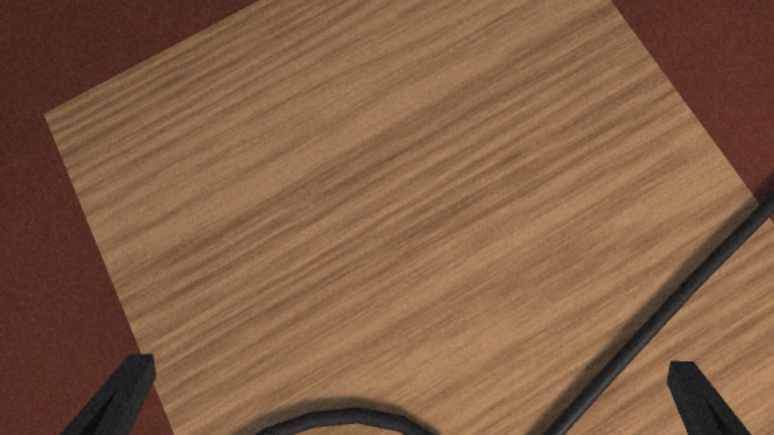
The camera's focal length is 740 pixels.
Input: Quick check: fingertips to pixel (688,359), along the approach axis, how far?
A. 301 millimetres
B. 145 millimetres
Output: B
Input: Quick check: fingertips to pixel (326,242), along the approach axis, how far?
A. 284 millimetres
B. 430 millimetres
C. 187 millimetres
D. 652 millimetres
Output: C
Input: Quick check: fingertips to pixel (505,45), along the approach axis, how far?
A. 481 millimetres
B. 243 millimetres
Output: B
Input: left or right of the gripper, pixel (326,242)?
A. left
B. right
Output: A
